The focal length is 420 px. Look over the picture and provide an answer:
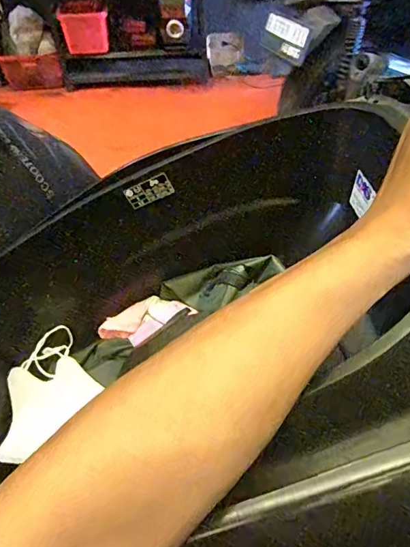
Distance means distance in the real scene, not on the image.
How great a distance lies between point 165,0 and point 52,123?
0.920m

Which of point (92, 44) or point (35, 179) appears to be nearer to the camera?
point (35, 179)

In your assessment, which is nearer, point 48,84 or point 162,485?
point 162,485

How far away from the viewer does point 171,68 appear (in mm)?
2480

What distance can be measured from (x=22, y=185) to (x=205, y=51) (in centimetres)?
215.4

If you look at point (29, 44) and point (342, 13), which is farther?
point (29, 44)

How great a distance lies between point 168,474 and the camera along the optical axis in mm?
188

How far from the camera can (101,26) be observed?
2317 mm

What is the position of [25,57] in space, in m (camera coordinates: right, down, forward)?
(-1.026, -1.234, 2.384)

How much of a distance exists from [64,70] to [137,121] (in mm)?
508

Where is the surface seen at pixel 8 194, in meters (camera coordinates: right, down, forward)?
(-0.321, -0.129, 0.694)

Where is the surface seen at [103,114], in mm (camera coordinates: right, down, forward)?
(-592, -923, 2422)

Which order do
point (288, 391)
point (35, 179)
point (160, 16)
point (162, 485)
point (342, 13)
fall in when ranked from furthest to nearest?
1. point (160, 16)
2. point (342, 13)
3. point (35, 179)
4. point (288, 391)
5. point (162, 485)

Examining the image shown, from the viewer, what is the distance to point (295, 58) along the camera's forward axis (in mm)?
1393

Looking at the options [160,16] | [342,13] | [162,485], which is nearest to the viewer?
[162,485]

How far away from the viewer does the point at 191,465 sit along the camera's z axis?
19.1 centimetres

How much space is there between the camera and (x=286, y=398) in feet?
0.696

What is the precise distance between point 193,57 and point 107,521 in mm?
2691

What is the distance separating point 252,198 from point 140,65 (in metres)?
2.303

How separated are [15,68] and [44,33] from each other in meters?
0.263

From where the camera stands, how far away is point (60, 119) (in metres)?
2.333

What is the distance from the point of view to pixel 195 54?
2.465 metres

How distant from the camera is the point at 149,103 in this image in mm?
2487
